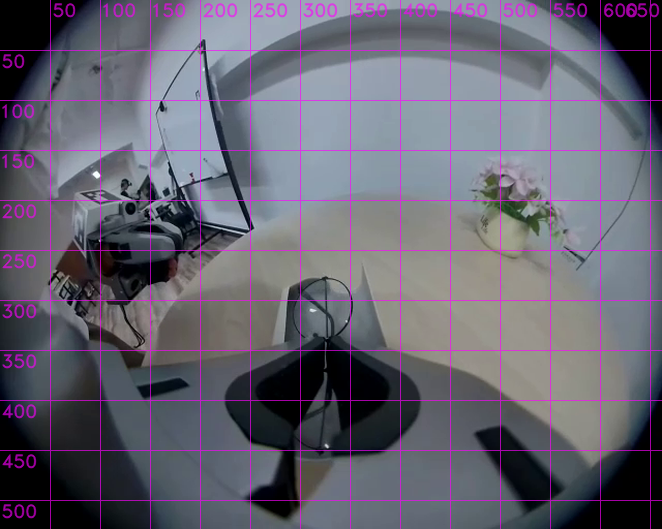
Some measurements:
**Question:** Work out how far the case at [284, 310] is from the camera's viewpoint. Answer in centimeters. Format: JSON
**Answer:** {"answer_cm": 16.8}

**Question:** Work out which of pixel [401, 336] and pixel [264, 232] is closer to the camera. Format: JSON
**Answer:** {"answer": "pixel [401, 336]"}

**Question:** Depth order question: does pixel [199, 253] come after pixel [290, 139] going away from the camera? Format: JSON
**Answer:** {"answer": true}

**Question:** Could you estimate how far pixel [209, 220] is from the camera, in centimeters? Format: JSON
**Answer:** {"answer_cm": 199.6}

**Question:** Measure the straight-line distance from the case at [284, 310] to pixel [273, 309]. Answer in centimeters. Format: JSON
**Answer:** {"answer_cm": 2.6}

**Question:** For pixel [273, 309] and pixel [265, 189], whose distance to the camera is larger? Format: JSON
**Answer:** {"answer": "pixel [265, 189]"}

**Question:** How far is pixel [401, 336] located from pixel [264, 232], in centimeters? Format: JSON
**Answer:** {"answer_cm": 32.8}

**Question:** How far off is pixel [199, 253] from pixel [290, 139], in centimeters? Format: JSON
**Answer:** {"answer_cm": 185.5}

